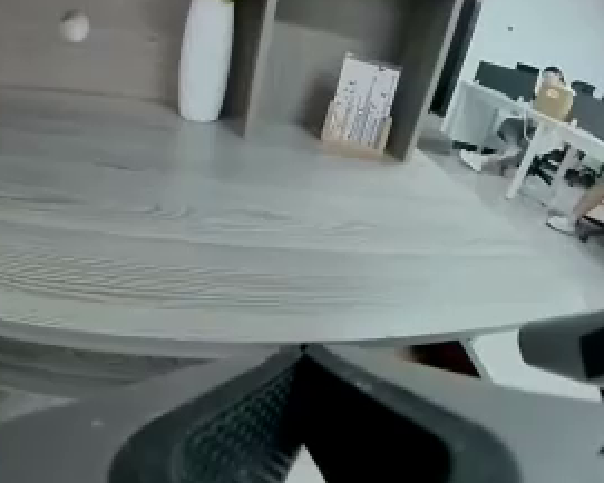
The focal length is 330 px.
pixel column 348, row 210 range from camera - 13.5 inches.
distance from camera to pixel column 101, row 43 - 16.8 inches.
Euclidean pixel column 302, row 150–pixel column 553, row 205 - 125.0 inches.
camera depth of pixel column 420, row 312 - 9.5 inches.
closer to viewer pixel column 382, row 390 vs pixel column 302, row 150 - Pixel column 382, row 390.
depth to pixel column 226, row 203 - 11.9 inches.
